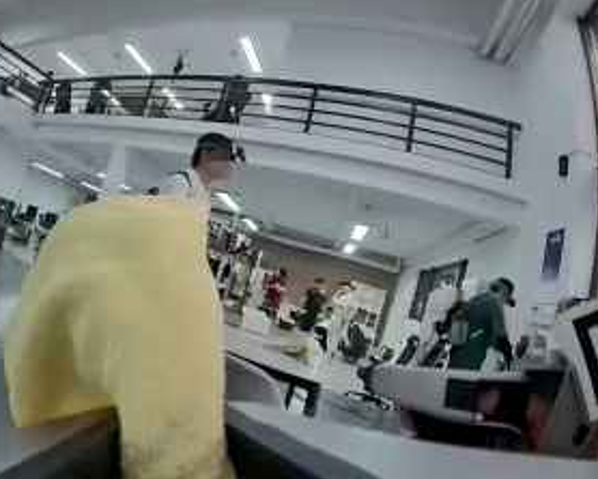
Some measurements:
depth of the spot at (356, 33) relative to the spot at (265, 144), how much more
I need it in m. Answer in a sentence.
How much farther the spot at (356, 33) is than the spot at (265, 144) from the camera: 0.67 m.
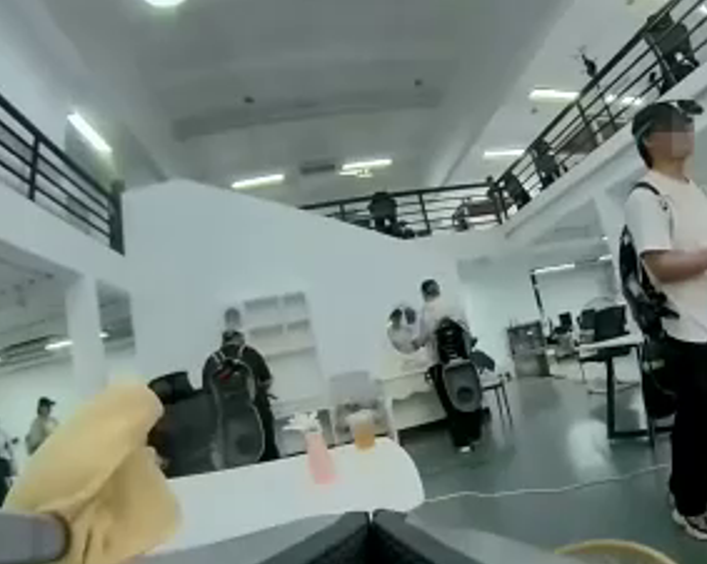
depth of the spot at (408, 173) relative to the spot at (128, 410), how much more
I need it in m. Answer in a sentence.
How much farther the spot at (408, 173) is than the spot at (128, 410) from the camera: 7.97 m.
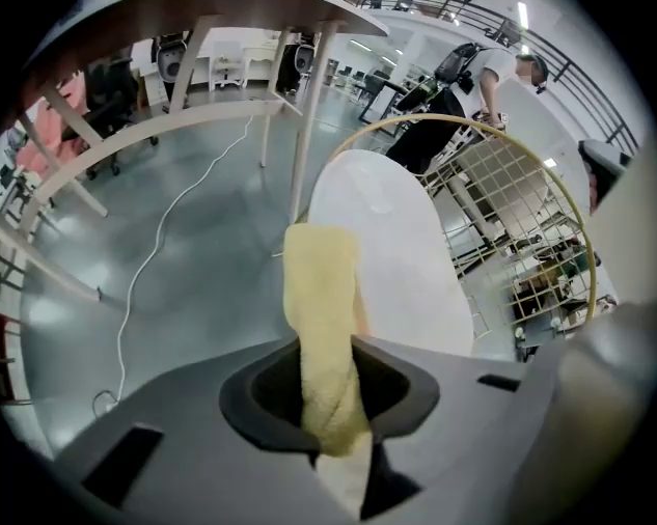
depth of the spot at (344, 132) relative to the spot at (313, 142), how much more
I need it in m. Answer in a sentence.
How much farther the spot at (344, 132) is than the spot at (313, 142) from the camera: 0.33 m.
